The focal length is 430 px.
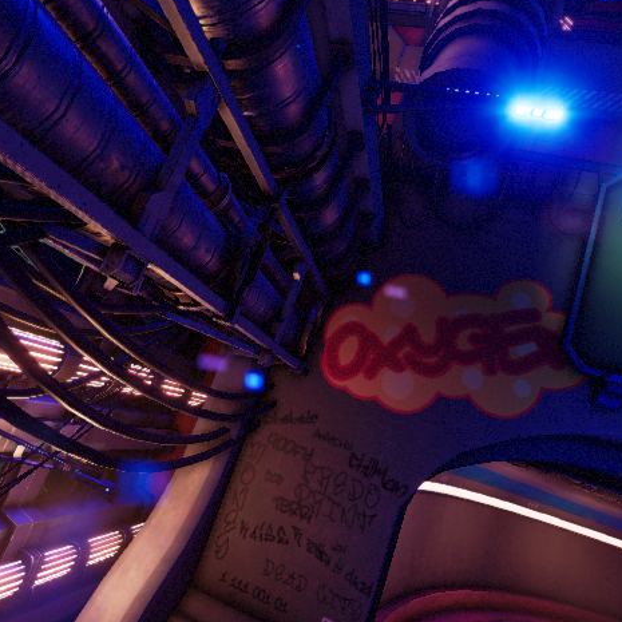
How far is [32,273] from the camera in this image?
530 cm

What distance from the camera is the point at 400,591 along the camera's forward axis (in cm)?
2540

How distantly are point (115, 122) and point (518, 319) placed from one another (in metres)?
10.8

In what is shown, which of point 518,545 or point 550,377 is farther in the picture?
point 518,545

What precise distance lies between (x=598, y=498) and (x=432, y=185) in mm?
38368

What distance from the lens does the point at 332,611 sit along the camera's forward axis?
10440mm

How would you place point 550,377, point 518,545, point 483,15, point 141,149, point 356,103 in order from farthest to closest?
point 518,545, point 550,377, point 483,15, point 356,103, point 141,149

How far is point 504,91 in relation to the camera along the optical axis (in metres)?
9.13

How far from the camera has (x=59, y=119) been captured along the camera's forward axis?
3.66 m

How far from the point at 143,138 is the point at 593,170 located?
609 inches

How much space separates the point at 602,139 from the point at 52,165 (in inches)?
682

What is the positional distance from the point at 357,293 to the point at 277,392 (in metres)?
3.76

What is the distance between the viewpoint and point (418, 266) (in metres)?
12.7

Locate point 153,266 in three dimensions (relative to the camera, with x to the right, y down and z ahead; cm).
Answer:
(-181, -50, 495)

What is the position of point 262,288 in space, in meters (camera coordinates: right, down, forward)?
(-0.94, -0.43, 8.49)

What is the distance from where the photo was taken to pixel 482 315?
38.9 feet

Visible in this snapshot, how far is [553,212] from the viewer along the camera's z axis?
468 inches

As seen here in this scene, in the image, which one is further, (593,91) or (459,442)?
(593,91)

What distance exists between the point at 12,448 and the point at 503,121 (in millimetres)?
12449

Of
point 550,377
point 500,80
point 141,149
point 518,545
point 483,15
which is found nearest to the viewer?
point 141,149

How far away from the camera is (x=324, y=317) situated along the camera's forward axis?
12783 mm

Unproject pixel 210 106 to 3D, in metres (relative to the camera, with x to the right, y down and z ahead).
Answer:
(-1.16, -2.36, 5.04)

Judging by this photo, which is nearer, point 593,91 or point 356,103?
point 356,103
